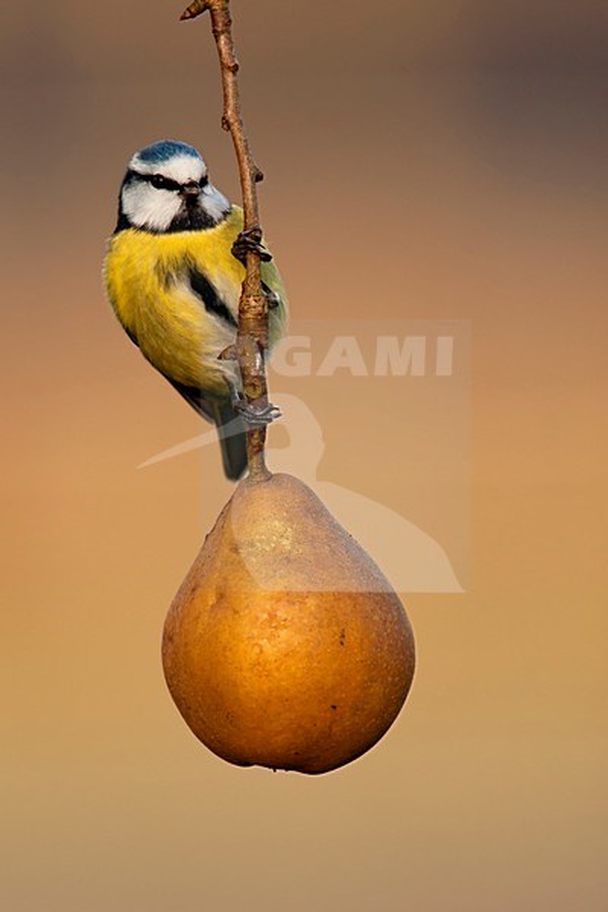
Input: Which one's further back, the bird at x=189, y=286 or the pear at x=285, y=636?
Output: the bird
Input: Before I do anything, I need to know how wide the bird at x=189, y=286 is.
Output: 5.3 centimetres
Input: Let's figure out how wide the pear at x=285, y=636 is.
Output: 6.8 centimetres
